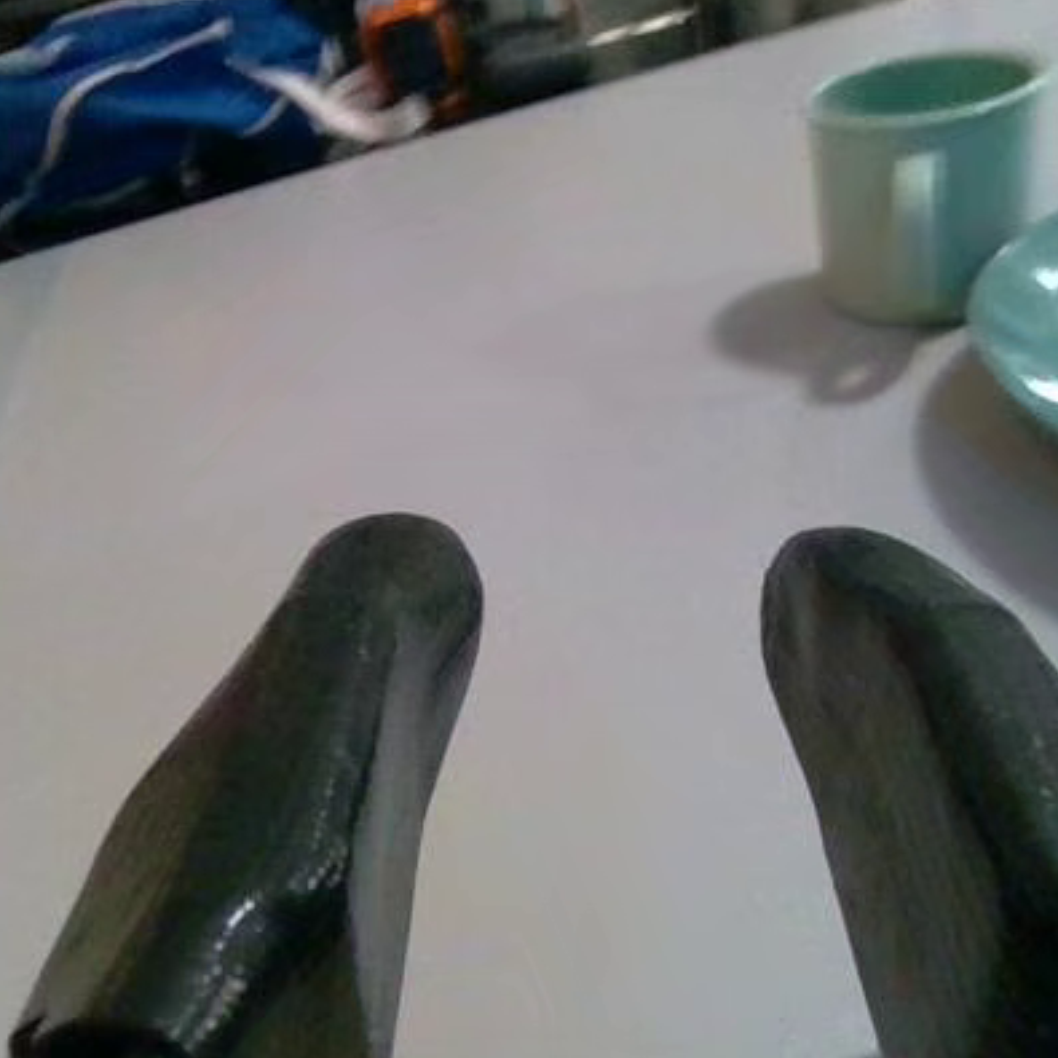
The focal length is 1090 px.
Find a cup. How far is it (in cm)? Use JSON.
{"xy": [922, 180], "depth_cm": 35.4}
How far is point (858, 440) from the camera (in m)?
0.340
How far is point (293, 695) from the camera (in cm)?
6.9
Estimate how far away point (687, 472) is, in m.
0.348
